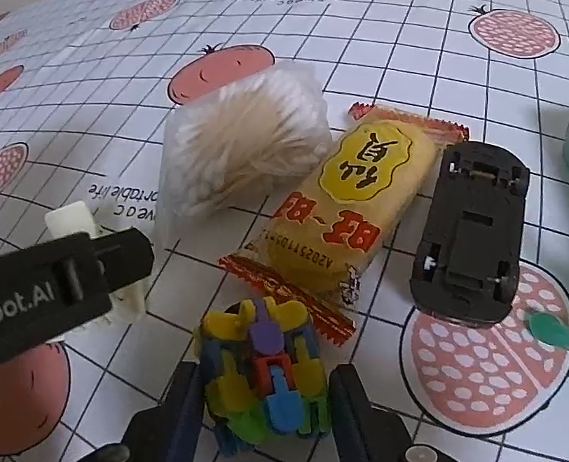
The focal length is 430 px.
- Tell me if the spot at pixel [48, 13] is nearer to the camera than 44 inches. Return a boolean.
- True
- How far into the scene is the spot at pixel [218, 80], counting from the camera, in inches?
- 10.1 inches.
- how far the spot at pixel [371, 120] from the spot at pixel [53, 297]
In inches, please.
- 5.4 inches.
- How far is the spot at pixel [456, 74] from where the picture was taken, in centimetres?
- 21.9 centimetres.
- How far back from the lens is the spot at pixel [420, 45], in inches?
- 9.5 inches.
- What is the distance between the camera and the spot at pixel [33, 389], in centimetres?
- 15.6 centimetres.
